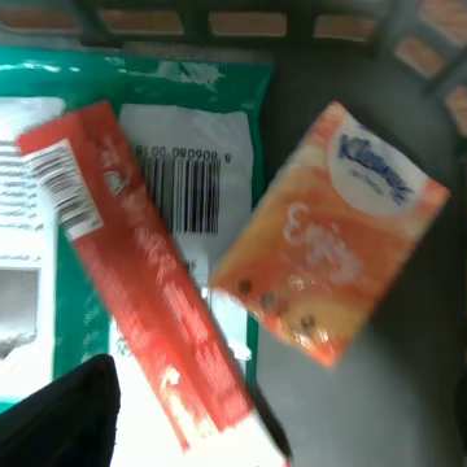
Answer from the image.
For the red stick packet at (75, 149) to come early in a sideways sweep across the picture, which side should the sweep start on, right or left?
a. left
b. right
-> a.
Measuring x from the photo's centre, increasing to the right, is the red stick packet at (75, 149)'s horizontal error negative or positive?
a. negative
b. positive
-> a.
